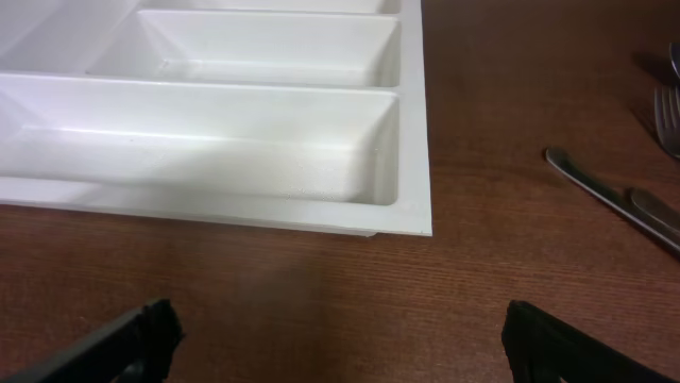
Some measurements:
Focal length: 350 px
Which edge of the fork seen at (666, 96), right or left as the camera sees it, should a person grab to hold it at the end nearest the gripper? left
Which side of the utensil seen at (558, 159) do I put my fingers on to slide it farther from the gripper, right or left, in the camera view? left
Swiping the fork seen at (666, 96) away from the gripper: left or right, from the camera's view? right
Cropping in from just one edge, from which edge, top or bottom, would the utensil seen at (558, 159) survive longer than the fork seen at (666, 96)? top
